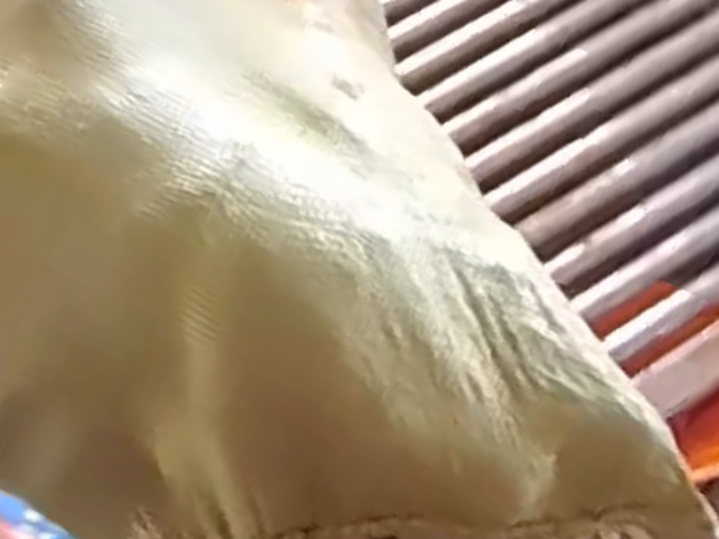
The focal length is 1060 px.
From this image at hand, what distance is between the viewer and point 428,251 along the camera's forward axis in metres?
0.596

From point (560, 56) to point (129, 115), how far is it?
19.80 inches

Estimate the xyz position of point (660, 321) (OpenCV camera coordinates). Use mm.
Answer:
(201, 37, 848)

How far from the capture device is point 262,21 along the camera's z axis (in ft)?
2.041

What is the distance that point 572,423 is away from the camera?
61.0 centimetres

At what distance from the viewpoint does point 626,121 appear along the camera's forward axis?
0.933m

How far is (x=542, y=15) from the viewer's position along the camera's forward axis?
97.7cm

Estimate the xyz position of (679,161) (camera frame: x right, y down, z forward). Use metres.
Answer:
(0.231, -0.083, 0.916)

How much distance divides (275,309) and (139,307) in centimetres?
6.6

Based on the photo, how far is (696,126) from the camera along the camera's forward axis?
938 mm

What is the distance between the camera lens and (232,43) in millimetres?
599

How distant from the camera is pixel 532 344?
60.4 centimetres

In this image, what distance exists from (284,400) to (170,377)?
2.43 inches

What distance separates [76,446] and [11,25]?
248mm

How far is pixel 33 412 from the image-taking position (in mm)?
533

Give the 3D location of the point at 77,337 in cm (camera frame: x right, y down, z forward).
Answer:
(-14.1, 3.5, 52.1)
